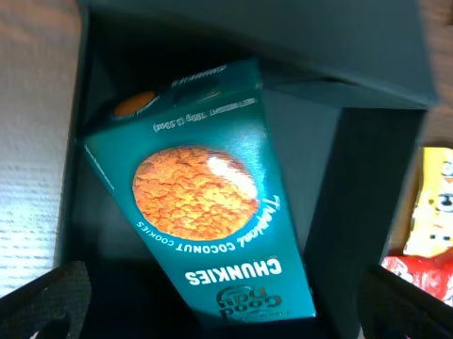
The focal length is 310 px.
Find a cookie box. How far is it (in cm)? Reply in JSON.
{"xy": [200, 199], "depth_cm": 14.6}
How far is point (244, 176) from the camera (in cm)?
14.0
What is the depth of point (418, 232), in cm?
30.9
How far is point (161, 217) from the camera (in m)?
0.153
